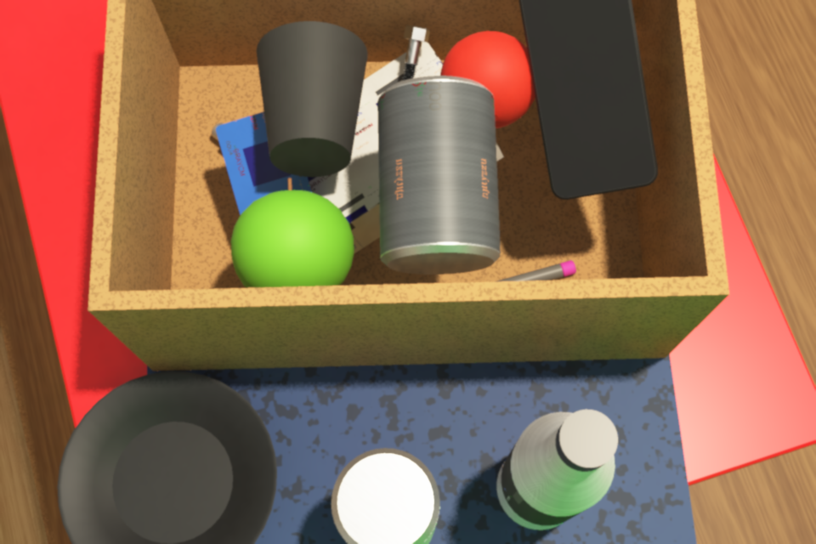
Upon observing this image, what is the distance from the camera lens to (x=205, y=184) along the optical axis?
0.849 meters

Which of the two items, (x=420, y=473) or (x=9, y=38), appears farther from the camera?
(x=9, y=38)

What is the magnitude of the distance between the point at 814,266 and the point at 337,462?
3.109 feet

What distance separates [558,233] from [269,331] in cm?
25.2

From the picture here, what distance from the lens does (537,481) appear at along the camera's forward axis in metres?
0.628

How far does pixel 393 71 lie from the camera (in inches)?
31.71

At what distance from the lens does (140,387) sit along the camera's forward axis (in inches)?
30.90

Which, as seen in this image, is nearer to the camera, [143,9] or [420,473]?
[420,473]

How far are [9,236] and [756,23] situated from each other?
111.6cm

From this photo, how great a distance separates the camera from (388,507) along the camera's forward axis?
65.8 cm

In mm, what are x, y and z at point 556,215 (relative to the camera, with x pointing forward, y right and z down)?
(840, 114, -43)

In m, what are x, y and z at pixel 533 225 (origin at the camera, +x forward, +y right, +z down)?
(0.838, 0.096, -0.036)

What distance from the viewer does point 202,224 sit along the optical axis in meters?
0.839

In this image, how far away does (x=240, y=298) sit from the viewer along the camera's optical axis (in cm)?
64.7

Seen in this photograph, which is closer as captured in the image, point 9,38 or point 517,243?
point 517,243

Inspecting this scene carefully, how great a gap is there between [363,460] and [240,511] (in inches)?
5.74

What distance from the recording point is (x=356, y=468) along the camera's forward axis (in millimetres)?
665
